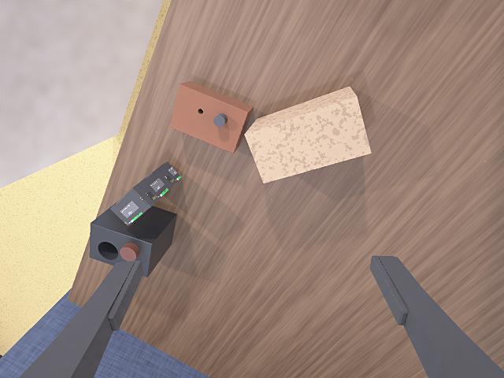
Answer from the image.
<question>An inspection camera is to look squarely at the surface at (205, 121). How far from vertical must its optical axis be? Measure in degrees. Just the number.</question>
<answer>0</answer>
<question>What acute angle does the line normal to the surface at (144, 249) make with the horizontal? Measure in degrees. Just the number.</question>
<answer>90</answer>
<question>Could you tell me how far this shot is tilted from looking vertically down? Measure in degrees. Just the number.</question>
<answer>27</answer>
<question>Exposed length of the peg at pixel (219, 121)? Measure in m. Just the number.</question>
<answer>0.011</answer>
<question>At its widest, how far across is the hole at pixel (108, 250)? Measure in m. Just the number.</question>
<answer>0.029</answer>
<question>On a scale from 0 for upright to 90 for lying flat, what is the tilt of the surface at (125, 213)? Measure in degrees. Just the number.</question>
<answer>90</answer>
